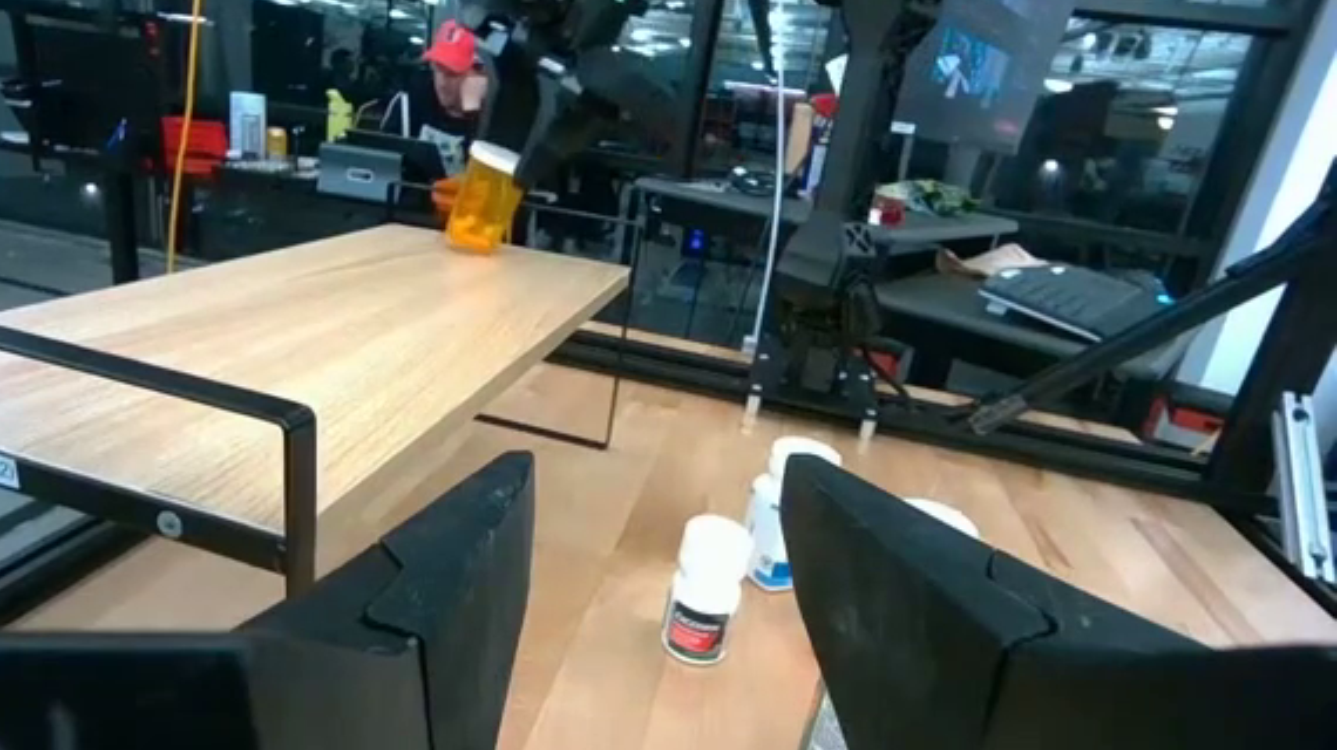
Give your best guess for how wide the small white bottle at x=704, y=601 is.
Answer: 3 centimetres.
The white cap at x=714, y=540: how wide?
(A) 2 centimetres (B) 7 centimetres (C) 4 centimetres (D) 14 centimetres
Answer: (C) 4 centimetres
In the real world, how long is the small white bottle at x=704, y=601?
(A) 11 centimetres (B) 7 centimetres
Answer: (B) 7 centimetres
I want to know how far the white cap at x=714, y=540 is from the camera.
(A) 36 centimetres (B) 249 centimetres (C) 69 centimetres (D) 131 centimetres
Answer: (A) 36 centimetres
